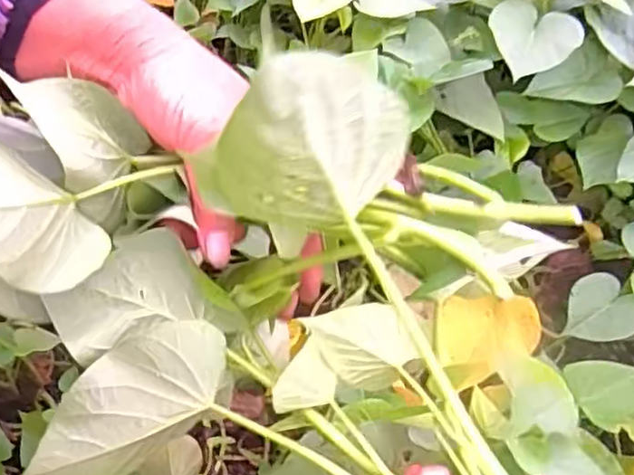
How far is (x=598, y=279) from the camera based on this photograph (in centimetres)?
61.2

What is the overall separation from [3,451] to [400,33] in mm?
507

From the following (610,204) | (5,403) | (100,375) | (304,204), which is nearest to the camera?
(304,204)

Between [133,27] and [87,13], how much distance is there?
0.023 metres

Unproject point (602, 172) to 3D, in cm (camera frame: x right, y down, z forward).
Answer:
(24.1, -5.4, 62.9)

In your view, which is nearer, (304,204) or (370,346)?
(304,204)

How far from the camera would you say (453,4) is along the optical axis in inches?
26.98

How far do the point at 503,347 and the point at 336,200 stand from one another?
38.8cm

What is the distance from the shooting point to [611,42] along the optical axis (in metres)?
0.632

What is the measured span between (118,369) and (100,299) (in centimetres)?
3.7

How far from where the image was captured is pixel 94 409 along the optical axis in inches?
11.70

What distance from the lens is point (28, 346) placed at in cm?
52.5

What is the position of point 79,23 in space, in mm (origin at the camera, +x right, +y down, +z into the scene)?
(-113, -102, 315)

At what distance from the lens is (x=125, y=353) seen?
0.299 metres

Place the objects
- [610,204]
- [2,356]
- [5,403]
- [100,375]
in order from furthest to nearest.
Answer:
[610,204]
[5,403]
[2,356]
[100,375]

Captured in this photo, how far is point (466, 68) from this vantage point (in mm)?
599

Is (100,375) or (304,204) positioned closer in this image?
(304,204)

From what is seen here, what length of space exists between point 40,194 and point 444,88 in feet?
1.476

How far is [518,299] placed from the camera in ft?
2.004

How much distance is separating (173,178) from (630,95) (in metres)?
0.467

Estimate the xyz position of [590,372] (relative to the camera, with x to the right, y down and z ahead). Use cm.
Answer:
(19.9, 10.1, 53.3)

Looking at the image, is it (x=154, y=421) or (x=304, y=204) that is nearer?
(x=304, y=204)

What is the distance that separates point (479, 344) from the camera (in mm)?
616
